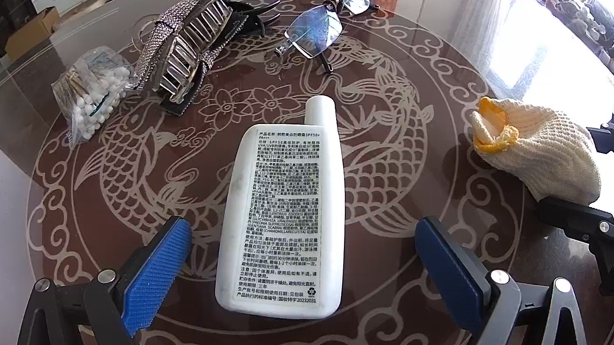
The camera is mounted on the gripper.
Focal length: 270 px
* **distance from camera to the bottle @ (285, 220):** 9 cm
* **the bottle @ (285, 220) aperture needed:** 4 cm
